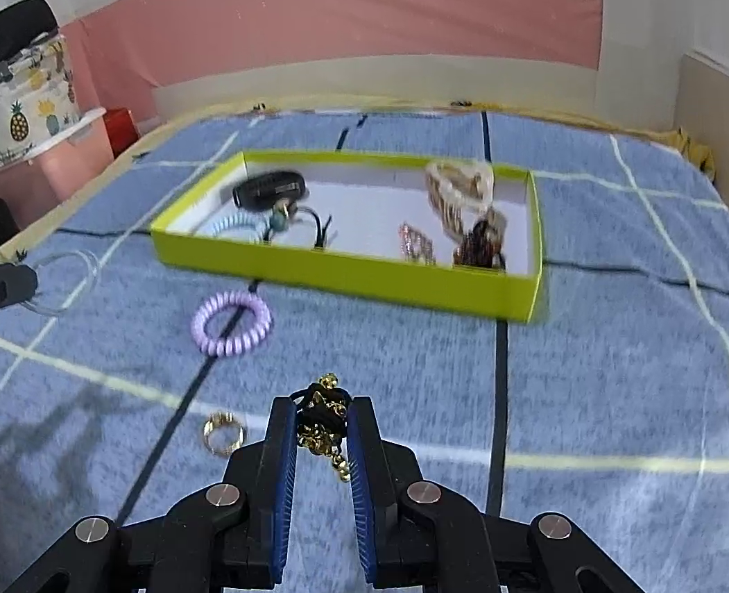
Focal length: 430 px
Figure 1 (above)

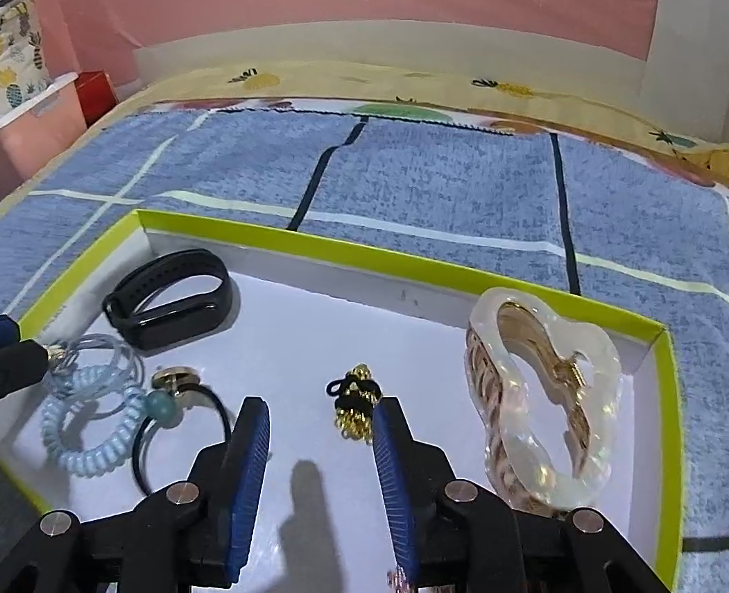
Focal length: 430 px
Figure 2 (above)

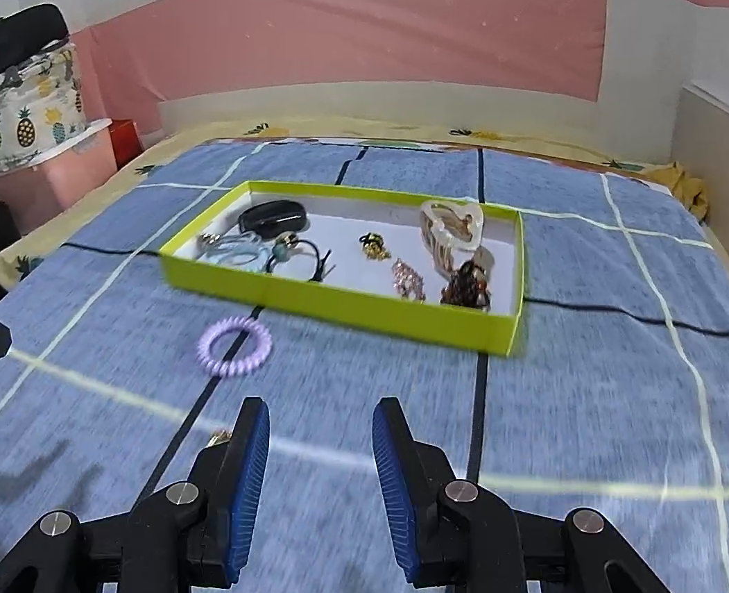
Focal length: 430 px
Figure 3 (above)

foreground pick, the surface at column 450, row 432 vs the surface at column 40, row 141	the surface at column 450, row 432
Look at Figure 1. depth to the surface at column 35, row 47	91.2 centimeters
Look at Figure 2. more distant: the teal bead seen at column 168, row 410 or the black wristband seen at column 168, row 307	the black wristband
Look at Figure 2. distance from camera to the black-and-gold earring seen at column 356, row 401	15.4 centimeters
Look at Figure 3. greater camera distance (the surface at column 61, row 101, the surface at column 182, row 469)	the surface at column 61, row 101
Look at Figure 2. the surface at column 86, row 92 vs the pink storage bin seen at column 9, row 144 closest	the pink storage bin seen at column 9, row 144
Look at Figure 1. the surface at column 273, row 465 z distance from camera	8.5 centimeters
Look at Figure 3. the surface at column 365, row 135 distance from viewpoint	138.3 centimeters
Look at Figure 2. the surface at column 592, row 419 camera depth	12.0 centimeters
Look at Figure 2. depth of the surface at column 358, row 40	110.7 centimeters
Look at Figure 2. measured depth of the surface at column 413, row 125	33.1 centimeters
